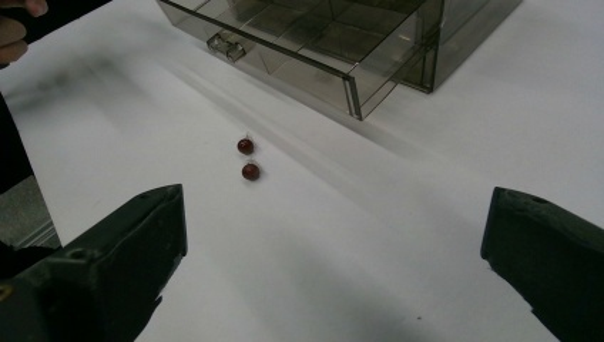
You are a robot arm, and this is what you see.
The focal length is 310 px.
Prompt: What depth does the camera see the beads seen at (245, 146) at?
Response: Approximately 21.2 cm.

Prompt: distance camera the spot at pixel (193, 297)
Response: The spot at pixel (193, 297) sits about 16.6 cm away.

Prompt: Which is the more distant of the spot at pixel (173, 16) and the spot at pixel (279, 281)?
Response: The spot at pixel (173, 16) is farther.

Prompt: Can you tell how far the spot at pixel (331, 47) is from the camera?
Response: Looks like 24.8 cm.

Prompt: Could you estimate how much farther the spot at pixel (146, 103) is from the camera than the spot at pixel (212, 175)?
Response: It's 7.4 cm farther away.

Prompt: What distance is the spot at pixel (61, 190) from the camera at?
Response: 24.3 cm or so.

